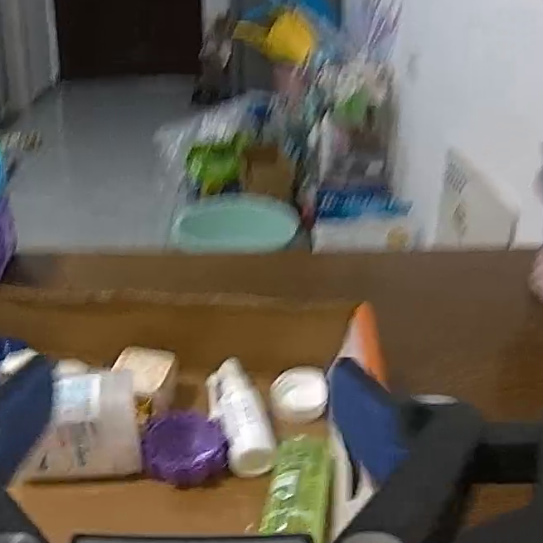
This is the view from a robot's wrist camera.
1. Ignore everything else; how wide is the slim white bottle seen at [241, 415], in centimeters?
Around 3.2 cm across.
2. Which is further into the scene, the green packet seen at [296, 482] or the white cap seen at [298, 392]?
The white cap.
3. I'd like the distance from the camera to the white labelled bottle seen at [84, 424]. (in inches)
It's about 13.1 in away.
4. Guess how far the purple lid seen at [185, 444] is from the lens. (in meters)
0.361 m.
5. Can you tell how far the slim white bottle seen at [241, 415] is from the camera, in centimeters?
About 37.6 cm.
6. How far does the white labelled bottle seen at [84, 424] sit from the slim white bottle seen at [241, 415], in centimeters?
I'd say 10.2 cm.
